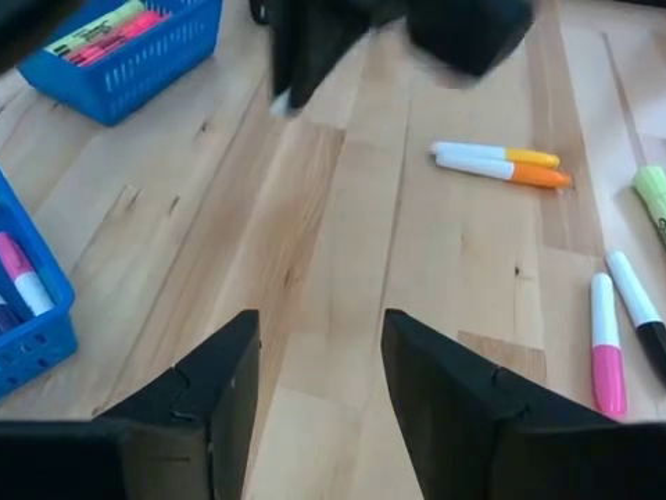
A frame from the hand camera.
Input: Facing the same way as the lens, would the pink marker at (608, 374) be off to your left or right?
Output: Right.
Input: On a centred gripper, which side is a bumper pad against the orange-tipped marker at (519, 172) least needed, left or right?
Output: Left.
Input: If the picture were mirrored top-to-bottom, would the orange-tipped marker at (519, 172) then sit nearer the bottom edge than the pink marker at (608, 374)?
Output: Yes.
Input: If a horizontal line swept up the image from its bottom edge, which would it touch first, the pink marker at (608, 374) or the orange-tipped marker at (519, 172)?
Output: The pink marker.
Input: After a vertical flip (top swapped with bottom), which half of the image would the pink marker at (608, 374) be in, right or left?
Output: Right.
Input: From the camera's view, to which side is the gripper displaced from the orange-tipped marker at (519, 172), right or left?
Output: Left.
